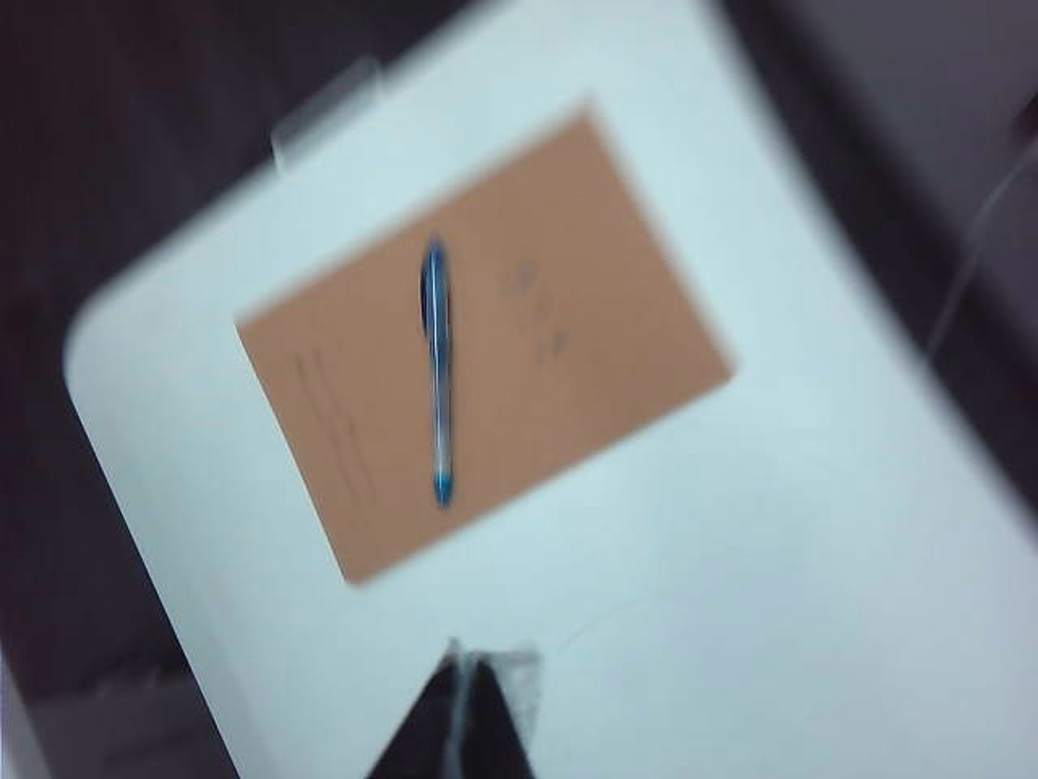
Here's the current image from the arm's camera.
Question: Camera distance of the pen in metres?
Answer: 0.428m

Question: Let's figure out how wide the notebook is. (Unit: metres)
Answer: 0.175m

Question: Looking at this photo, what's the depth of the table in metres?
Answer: 0.400m

